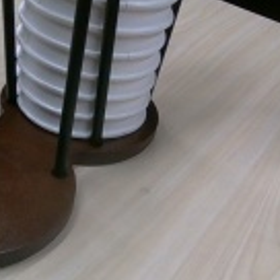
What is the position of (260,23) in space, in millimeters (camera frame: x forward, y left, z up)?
(558, -143, 138)

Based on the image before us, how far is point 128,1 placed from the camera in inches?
8.94

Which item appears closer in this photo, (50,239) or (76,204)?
(50,239)

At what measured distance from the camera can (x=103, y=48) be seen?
9.14 inches

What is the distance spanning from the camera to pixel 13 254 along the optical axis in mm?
196

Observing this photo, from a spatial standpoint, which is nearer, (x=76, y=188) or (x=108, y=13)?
(x=108, y=13)

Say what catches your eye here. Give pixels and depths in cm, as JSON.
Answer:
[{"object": "cups", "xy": [99, 40], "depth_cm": 23.4}]

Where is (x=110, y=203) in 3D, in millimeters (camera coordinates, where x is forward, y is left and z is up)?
(249, 17, -36)

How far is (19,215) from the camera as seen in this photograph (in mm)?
212

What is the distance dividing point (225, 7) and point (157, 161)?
1.151ft

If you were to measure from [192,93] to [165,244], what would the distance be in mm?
173

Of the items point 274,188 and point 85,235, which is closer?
point 85,235

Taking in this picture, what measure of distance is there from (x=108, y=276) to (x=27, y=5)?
148 millimetres

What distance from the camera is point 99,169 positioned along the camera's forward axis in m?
0.270

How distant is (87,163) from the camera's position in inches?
10.58

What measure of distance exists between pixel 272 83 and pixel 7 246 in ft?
1.019

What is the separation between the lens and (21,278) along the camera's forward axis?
7.71 inches

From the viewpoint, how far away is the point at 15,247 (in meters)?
0.196
